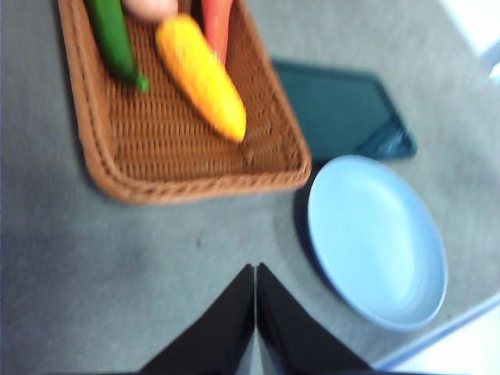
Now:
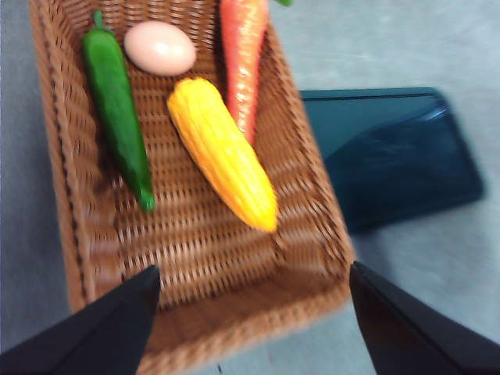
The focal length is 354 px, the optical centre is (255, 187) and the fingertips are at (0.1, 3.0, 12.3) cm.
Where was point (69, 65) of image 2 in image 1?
out of view
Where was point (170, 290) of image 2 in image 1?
[158, 171]
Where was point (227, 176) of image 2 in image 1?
[205, 88]
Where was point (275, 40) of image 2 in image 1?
[242, 1]
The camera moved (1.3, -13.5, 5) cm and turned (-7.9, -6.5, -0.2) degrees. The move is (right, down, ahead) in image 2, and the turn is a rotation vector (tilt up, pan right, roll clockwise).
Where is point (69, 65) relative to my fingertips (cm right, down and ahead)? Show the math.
Same point in image 1: out of view, so can't triangulate
Depth by eye ~ 25.9 cm
Right of the camera = (x - centre x) * depth / focal length = (69 - 255) * 25.9 / 354 = -13.6 cm
Down from the camera = (y - centre y) * depth / focal length = (65 - 187) * 25.9 / 354 = -8.9 cm
From the fingertips = (right, down, depth) - fingertips = (-13.6, -8.9, 25.9) - (0.1, 3.0, 12.3) = (-13.7, -11.9, 13.6) cm
Would the fingertips close on that exact spot? no
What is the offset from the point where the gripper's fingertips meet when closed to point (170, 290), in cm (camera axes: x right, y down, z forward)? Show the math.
Same point in image 1: (158, 171)
Lens distortion: small
With the camera's turn undone = (158, 171) rotated by (7.9, 6.5, 0.2) degrees = (199, 122)
Disparity in y = 122 - 290 = -168 px
Pixels from centre = 122 - 187 = -65 px
Depth = (focal length * move down - pixels from centre * move ahead) / disparity = (354 * (-13.5) - (-65) * 5) / (-168) = (-4779 - (-325)) / (-168) = -4454 / (-168) = 26.5 cm
Right of the camera = (x - centre x) * depth / focal length = (170 - 255) * 26.5 / 354 = -6.4 cm
Down from the camera = (y - centre y) * depth / focal length = (290 - 187) * 26.5 / 354 = 7.7 cm
From the fingertips = (right, down, depth) - fingertips = (-6.4, 7.7, 26.5) - (0.1, 3.0, 12.3) = (-6.5, 4.7, 14.2) cm
Would the fingertips close on that exact spot? no
